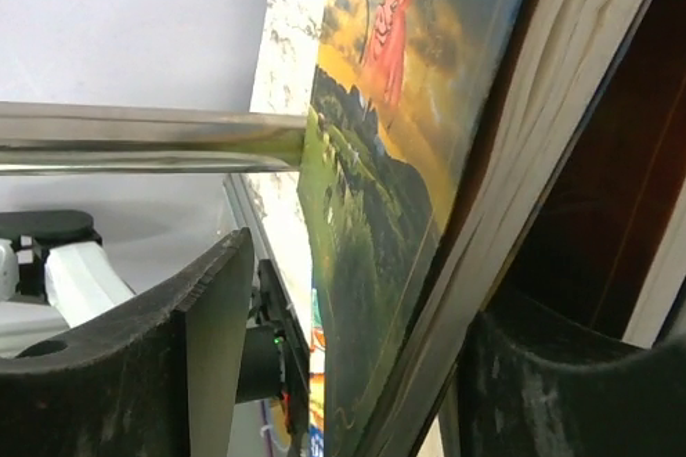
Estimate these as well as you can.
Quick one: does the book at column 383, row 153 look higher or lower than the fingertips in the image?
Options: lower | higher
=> higher
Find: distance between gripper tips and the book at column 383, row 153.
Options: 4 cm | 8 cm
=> 4 cm
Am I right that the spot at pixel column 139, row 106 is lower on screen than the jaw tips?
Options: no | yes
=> no
